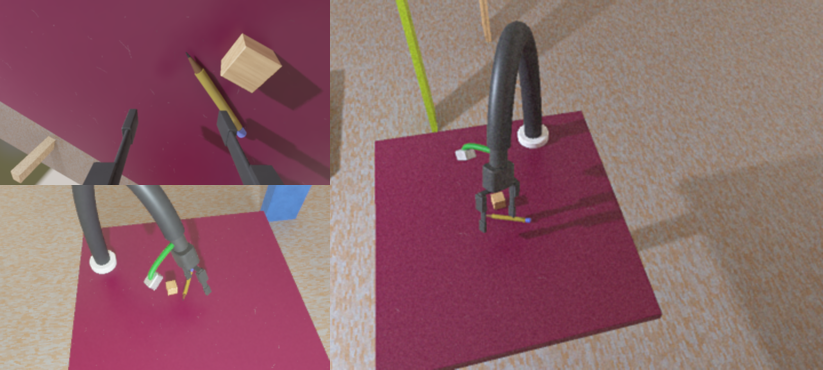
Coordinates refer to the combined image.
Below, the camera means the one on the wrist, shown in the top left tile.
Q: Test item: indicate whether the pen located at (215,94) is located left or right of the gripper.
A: Looks like right.
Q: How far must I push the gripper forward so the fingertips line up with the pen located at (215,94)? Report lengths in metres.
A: 0.01 m along the approach axis.
